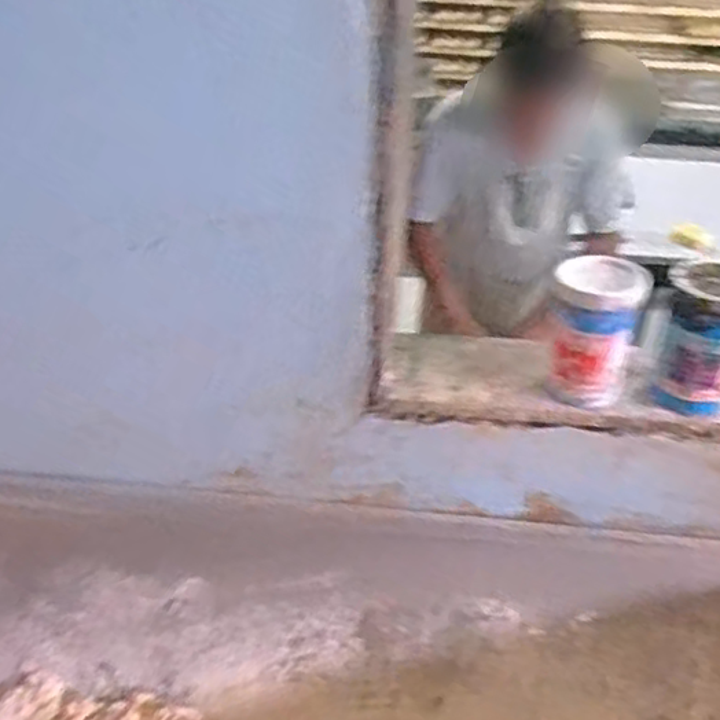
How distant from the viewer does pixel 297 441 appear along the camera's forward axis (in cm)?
96.4

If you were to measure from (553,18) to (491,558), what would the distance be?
1244 mm

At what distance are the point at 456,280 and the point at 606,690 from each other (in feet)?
3.96

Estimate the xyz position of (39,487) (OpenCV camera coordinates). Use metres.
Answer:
(-0.417, 0.165, 1.047)

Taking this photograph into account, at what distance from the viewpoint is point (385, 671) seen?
3.180ft

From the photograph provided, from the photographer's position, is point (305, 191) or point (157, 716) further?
point (157, 716)

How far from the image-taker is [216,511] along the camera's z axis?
101.8cm

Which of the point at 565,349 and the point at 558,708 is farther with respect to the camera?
the point at 558,708

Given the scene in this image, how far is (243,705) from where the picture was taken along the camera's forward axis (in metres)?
0.99

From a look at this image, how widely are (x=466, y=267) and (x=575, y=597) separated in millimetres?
1176

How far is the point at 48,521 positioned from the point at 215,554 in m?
0.23

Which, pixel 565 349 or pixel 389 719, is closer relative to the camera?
pixel 565 349

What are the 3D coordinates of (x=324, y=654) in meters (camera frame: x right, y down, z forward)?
(-0.043, 0.359, 0.979)

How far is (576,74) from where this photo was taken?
1.77 m

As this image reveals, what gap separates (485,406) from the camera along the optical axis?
913 millimetres

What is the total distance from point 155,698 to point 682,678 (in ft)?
2.10

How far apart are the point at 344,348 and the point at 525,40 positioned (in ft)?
3.82

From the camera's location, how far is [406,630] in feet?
3.17

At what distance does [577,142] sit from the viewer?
181.2cm

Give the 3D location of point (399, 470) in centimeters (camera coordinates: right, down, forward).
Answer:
(4.6, 13.1, 95.8)

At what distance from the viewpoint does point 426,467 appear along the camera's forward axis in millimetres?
952

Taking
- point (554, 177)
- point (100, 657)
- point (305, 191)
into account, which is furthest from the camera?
point (554, 177)

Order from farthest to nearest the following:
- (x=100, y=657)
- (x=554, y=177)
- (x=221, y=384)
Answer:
(x=554, y=177) → (x=100, y=657) → (x=221, y=384)
